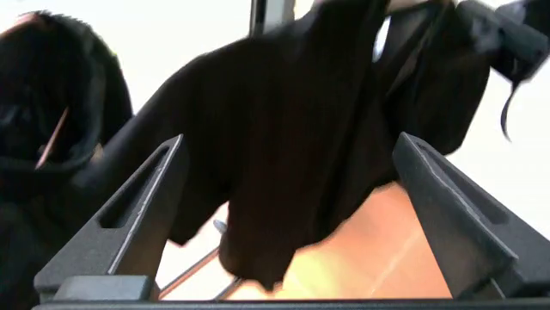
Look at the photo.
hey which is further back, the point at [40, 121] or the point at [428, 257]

the point at [428, 257]

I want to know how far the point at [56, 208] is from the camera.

28.4 centimeters

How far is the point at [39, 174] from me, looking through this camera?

26.0 centimeters

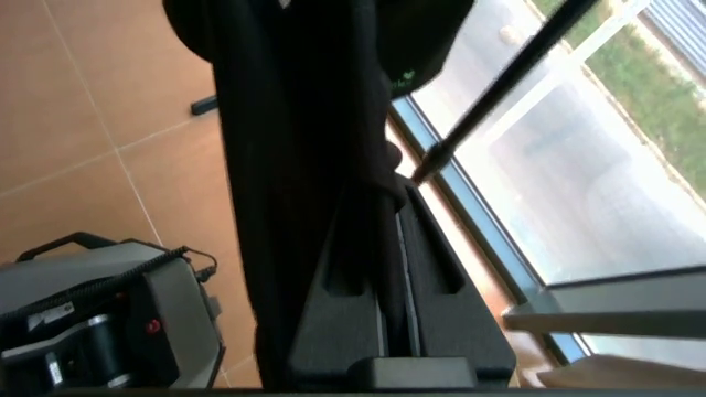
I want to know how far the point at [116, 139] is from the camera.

118.6 centimeters

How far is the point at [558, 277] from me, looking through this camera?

119.0 centimeters

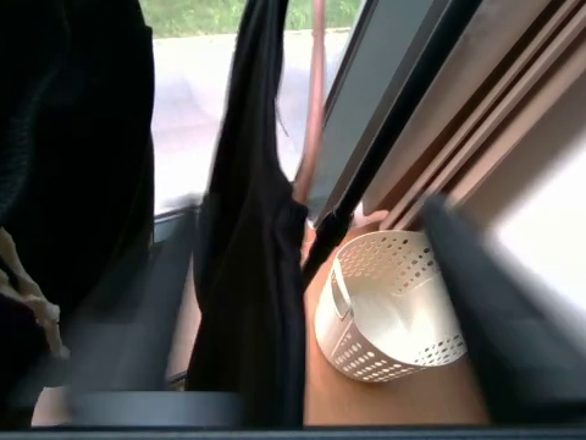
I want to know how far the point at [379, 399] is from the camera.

121.5 centimeters

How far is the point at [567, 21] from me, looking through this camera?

76.0 centimeters

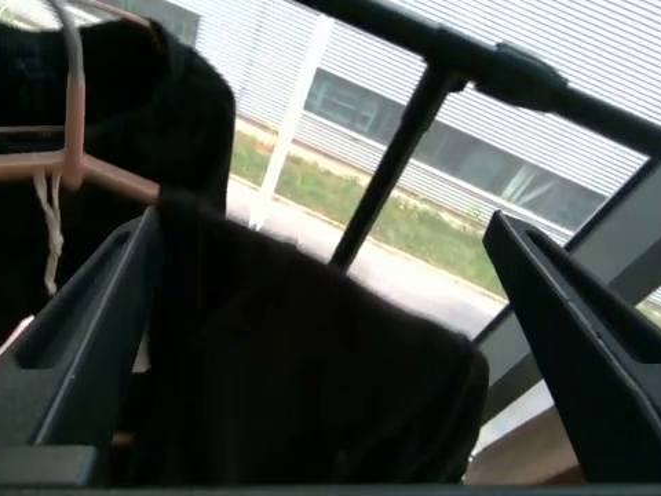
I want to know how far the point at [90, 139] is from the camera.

38.2 centimeters

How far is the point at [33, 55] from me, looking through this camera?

36.2 centimeters

